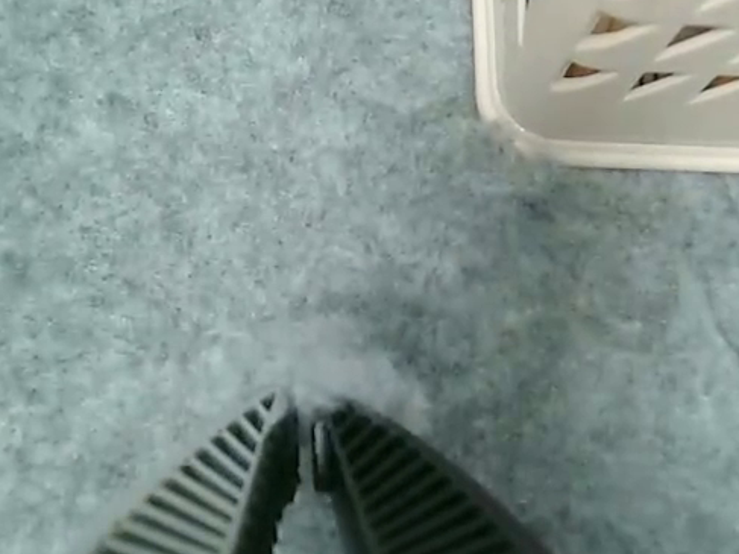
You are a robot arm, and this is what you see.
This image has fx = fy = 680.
how far apart the spot at pixel (621, 422) and the spot at pixel (46, 211)
[A] 7cm
[B] 14cm
[C] 29cm
Answer: B
please estimate depth for the spot at pixel (163, 149)
[A] 8cm
[B] 4cm
[C] 16cm
Answer: C
What's the camera's distance to the spot at pixel (459, 416)?
[A] 54cm
[B] 29cm
[C] 102cm
[D] 15cm
Answer: D
How far into the scene is the spot at pixel (413, 90), counting from the camera?
[A] 17cm
[B] 57cm
[C] 32cm
Answer: A
Please tell me the depth of the spot at pixel (295, 225) as seen from the camera.
[A] 16cm
[B] 34cm
Answer: A
Work out how far the spot at pixel (621, 422) is from the camera's viewpoint.
[A] 129cm
[B] 15cm
[C] 31cm
[D] 63cm
Answer: B
What depth does the camera see the spot at pixel (134, 46) at?
[A] 81cm
[B] 29cm
[C] 48cm
[D] 17cm
Answer: D
Estimate the distance between the camera and the spot at pixel (46, 211).
[A] 31cm
[B] 16cm
Answer: B
